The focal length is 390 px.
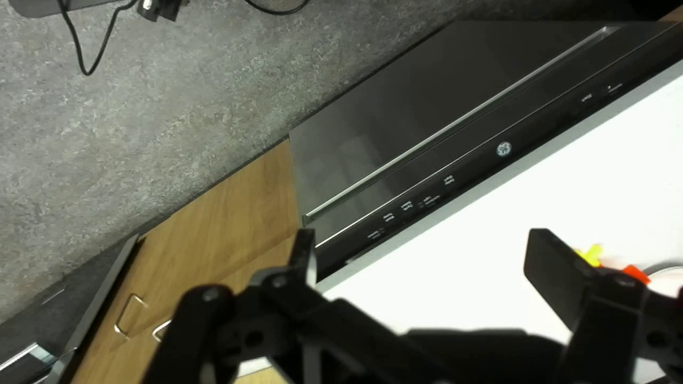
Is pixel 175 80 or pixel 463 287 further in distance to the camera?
pixel 175 80

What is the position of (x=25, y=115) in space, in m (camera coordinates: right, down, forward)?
(-0.906, -0.220, 1.118)

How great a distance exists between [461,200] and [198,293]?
0.461 metres

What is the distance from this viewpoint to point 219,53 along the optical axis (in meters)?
1.144

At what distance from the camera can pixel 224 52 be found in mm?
1145

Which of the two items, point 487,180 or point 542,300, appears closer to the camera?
point 487,180

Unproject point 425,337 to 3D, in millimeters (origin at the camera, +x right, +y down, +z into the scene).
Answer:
(20, 35, 94)

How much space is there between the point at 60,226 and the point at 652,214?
1.550 m

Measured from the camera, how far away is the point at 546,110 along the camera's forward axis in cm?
53.6

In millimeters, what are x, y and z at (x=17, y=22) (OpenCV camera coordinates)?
(-847, -443, 1020)

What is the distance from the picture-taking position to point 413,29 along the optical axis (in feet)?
3.986

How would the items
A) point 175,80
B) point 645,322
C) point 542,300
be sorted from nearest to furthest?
point 645,322 < point 542,300 < point 175,80

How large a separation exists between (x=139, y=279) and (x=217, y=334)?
38.61 inches

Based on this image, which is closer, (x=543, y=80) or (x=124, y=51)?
(x=543, y=80)

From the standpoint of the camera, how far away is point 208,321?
0.097m

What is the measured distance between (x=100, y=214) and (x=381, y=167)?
42.28 inches

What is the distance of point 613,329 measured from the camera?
8.8 centimetres

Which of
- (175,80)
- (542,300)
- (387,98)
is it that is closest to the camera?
(542,300)

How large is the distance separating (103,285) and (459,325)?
876 millimetres

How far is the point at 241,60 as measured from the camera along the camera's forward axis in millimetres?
1162

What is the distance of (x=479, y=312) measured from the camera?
1.934 feet

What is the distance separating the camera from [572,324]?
13.0 cm

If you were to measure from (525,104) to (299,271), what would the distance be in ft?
1.769
